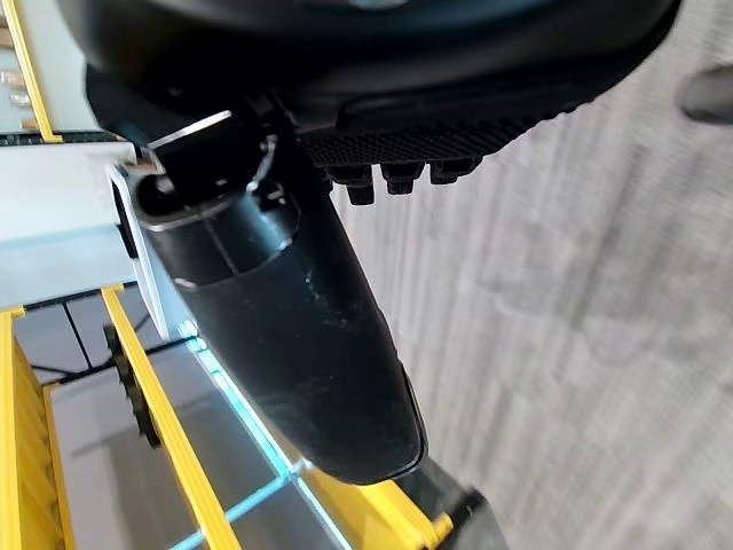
Please estimate how far pixel (283, 355) lies from pixel (497, 464). In cm, please. Format: JSON
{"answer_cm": 95.9}
Please estimate how far pixel (441, 254) lies from pixel (406, 279). In cm, please. Format: JSON
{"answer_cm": 14.3}
Please estimate how far pixel (648, 136) lies from pixel (614, 190). In cm, please. Format: JSON
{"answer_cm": 8.0}
In terms of distance from the camera, does pixel (283, 355) exceed pixel (441, 254)? Format: JSON
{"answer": false}
What is the depth value of pixel (406, 279) (cm)? Format: JSON
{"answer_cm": 93.5}
